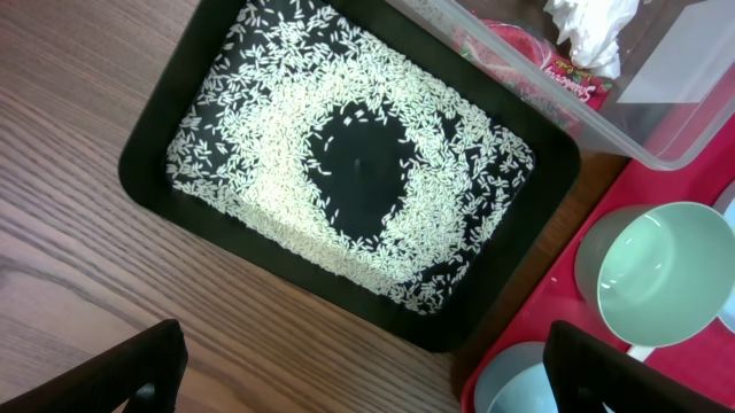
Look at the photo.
Would a move to the left bring the gripper in line with the white tissue?
Answer: Nope
Along the approach axis only, how far from the fingertips to the white tissue?
Answer: 20.8 cm
